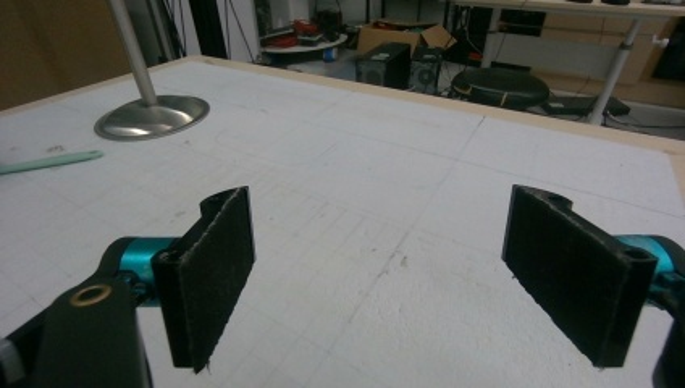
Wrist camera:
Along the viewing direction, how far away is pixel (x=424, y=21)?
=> In this image, the depth of pixel (x=424, y=21) is roughly 3.22 m.
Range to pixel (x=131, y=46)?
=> From the viewpoint of this photo, pixel (x=131, y=46) is 0.43 m away.
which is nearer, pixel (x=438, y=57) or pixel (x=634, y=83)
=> Comparing pixel (x=438, y=57) and pixel (x=634, y=83), the smaller distance from the camera belongs to pixel (x=438, y=57).
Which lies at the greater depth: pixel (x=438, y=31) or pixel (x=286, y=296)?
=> Checking pixel (x=438, y=31) against pixel (x=286, y=296), the farther from the camera turns out to be pixel (x=438, y=31).
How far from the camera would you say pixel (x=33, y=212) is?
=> Pixel (x=33, y=212) lies at roughly 0.32 m from the camera.
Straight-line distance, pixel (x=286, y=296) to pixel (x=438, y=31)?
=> Measured point to point, pixel (x=286, y=296) and pixel (x=438, y=31) are 2.83 m apart.
